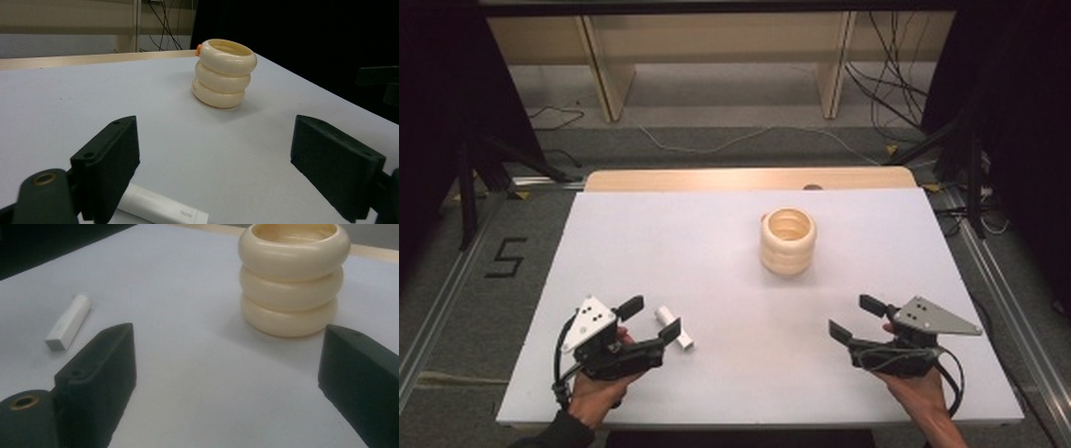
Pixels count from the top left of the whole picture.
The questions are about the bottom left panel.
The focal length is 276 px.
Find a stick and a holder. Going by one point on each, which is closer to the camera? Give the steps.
Stick: pixel (68, 321), depth ≈ 31.9 cm
Holder: pixel (293, 274), depth ≈ 23.9 cm
Depths: 23.9 < 31.9
Closer: holder
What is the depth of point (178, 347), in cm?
29.3
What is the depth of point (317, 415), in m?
0.212
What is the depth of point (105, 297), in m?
0.397
